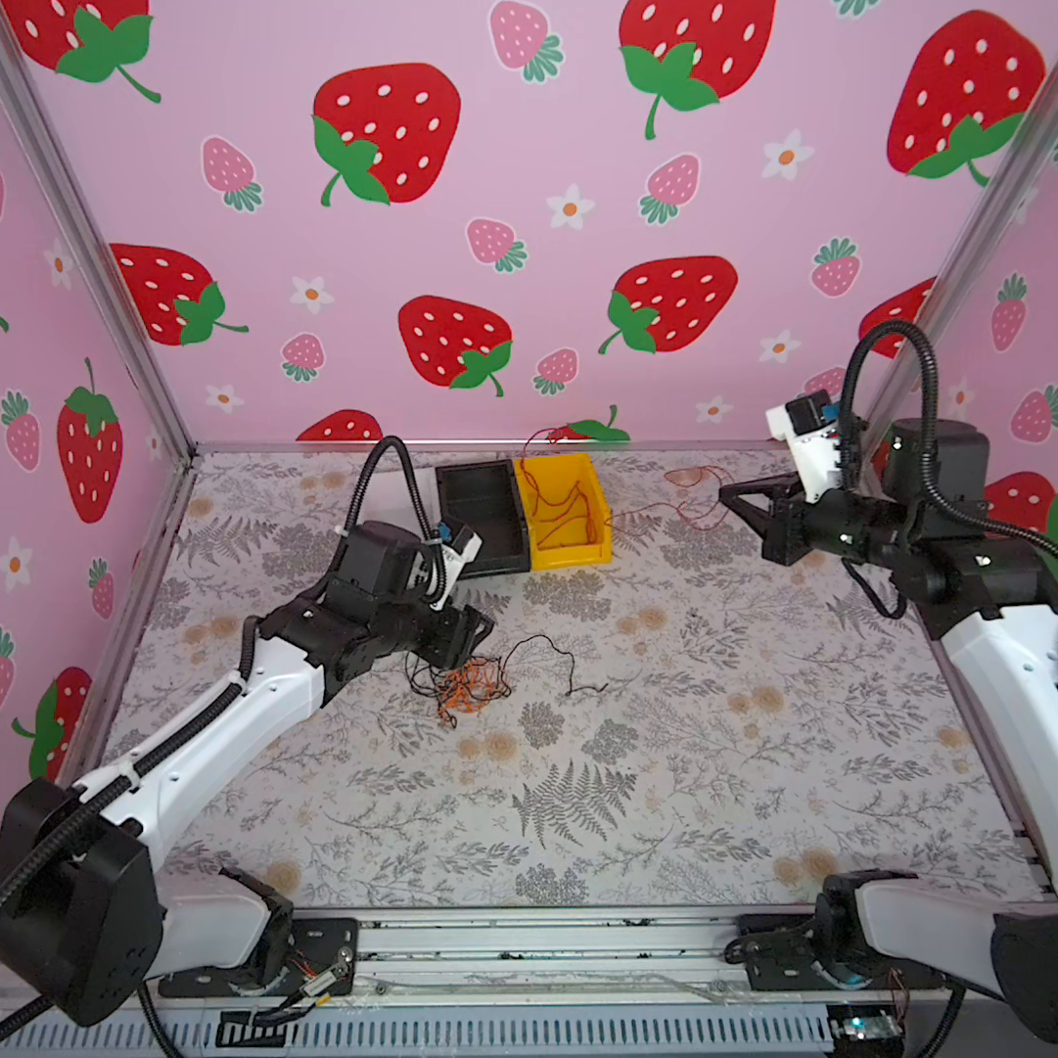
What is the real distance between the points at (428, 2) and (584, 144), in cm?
23.8
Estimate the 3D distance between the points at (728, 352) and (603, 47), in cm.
48.7
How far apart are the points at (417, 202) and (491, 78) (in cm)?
17.7
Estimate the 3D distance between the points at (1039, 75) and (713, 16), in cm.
39.8
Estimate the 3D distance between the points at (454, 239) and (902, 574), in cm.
72.0
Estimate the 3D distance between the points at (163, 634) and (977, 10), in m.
1.250
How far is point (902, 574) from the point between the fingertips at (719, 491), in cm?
21.2
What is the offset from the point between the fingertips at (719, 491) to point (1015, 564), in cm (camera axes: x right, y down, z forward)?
13.7, 5.8, -22.0
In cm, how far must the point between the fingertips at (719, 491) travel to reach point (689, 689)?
34.3
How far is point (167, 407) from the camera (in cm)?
117.8
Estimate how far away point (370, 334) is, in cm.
111.2
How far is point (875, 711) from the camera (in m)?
0.933
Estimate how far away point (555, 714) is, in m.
0.930
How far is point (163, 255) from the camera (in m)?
0.993
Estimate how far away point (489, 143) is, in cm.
89.4
